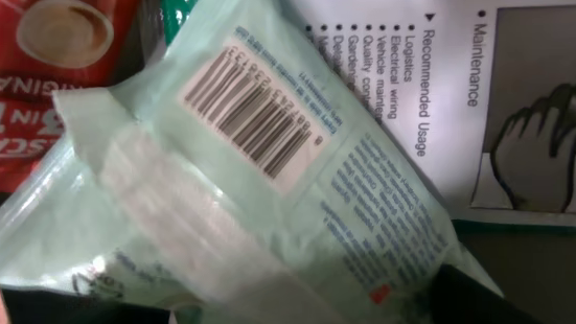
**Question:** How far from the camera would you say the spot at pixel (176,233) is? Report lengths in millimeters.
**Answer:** 74

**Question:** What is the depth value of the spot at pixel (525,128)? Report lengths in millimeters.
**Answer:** 82

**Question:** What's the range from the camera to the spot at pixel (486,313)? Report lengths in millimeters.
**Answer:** 66

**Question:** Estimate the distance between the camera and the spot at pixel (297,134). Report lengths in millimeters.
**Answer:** 78

